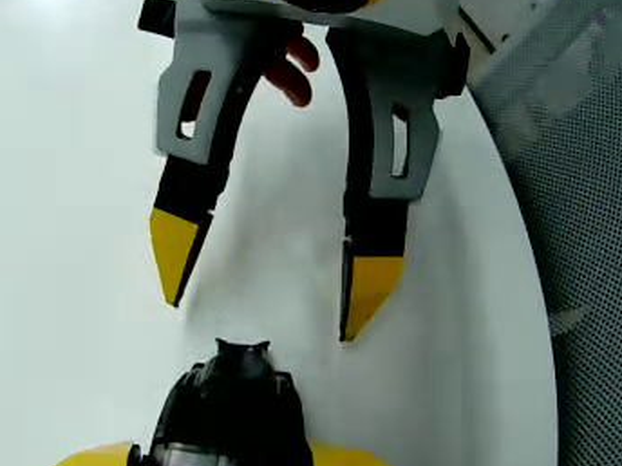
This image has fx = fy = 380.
Given pixel (433, 316) and pixel (434, 62), the farther one from the lens is pixel (433, 316).
Given pixel (176, 138) and pixel (440, 282), the farther one from the lens is pixel (440, 282).
Given pixel (326, 60) and pixel (367, 65), the farther one from the lens is pixel (326, 60).
The distance from pixel (434, 62) to pixel (176, 138) is 102 millimetres.
In this image, the depth of pixel (47, 430) is roughly 141 millimetres.
